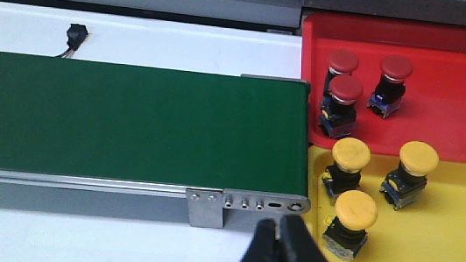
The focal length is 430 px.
How far should the jaws open to grab the yellow button seen at (355, 205)? Tell me briefly. Answer: Maybe 3.7 cm.
